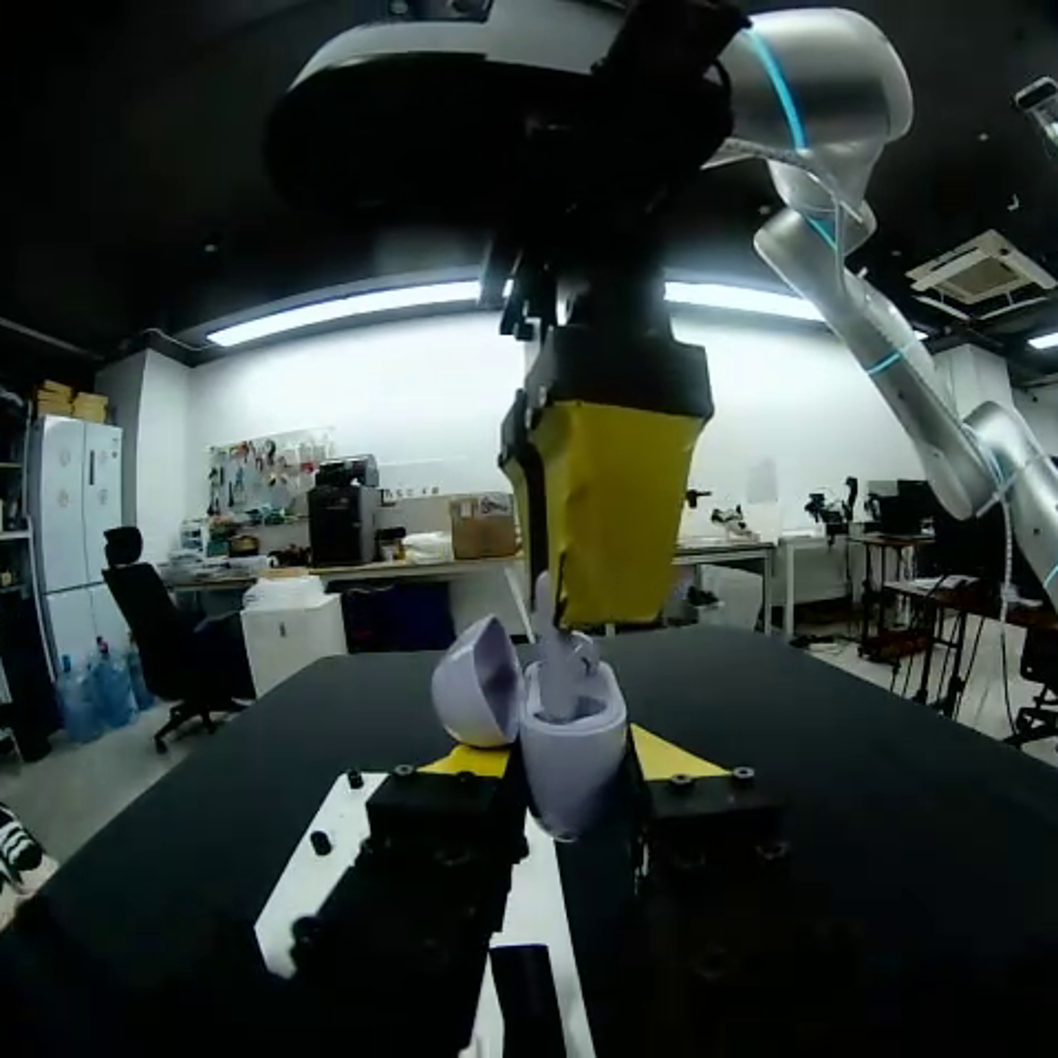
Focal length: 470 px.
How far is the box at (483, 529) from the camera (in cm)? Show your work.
True span ≈ 33.0 cm
Edges: (480, 494), (486, 556)
Span in pixels = sqrt((486 - 480)^2 + (556 - 494)^2) = 62 px
Depth = focal length * true span / span in pixels = 470 * 33.0 / 62 = 250.2 cm
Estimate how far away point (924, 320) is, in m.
2.885
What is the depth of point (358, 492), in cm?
245.4
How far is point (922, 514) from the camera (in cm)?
276.8
